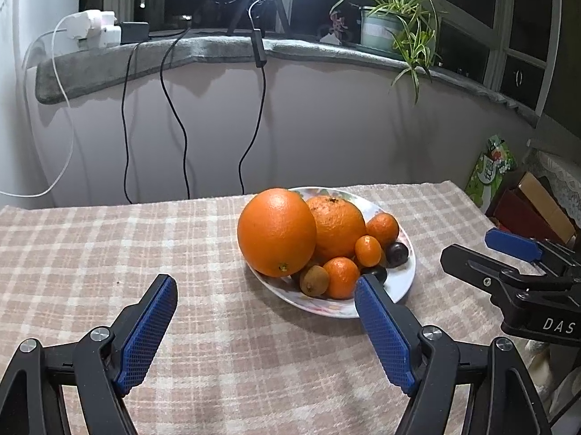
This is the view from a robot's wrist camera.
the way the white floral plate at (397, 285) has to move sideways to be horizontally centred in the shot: left.
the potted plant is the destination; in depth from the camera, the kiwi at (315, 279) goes farther
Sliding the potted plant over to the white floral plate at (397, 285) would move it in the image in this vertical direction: down.
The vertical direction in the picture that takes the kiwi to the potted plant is up.
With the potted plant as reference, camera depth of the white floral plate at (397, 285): closer.
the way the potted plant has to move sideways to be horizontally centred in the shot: left.
